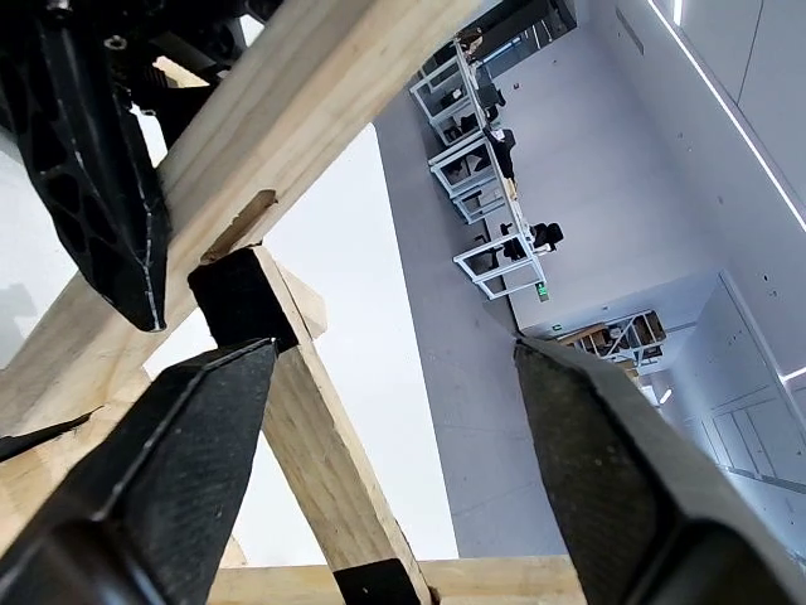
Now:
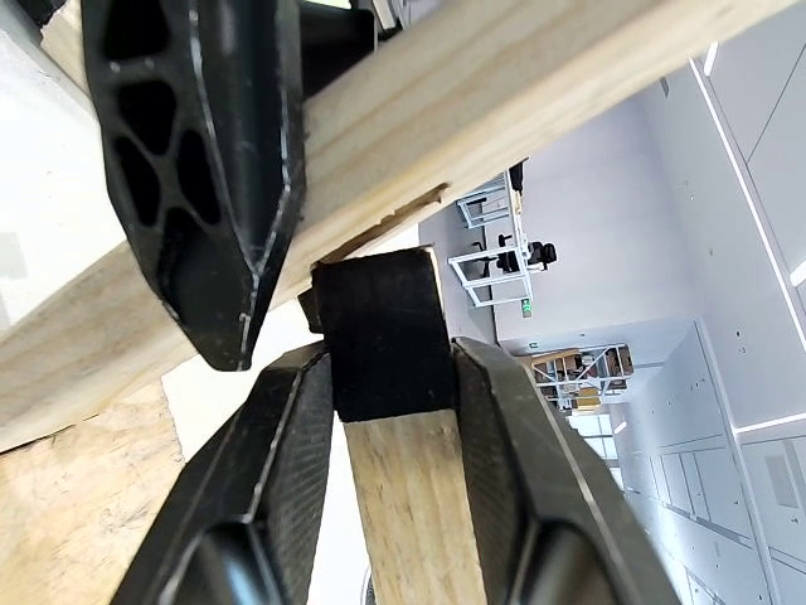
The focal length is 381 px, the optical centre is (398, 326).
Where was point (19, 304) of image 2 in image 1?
hidden
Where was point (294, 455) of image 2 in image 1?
on the gripper
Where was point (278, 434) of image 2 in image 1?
on the gripper
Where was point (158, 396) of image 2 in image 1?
hidden
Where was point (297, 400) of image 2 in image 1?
on the gripper
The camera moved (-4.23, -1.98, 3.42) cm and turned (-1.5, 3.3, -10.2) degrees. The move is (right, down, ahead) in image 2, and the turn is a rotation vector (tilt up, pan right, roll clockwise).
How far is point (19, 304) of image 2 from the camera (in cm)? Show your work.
Same point in image 1: hidden, so can't triangulate
Depth by eye ≈ 14.0 cm
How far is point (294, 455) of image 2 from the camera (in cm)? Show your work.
Same point in image 1: it moves with the camera, so can't triangulate
Depth by eye ≈ 6.2 cm
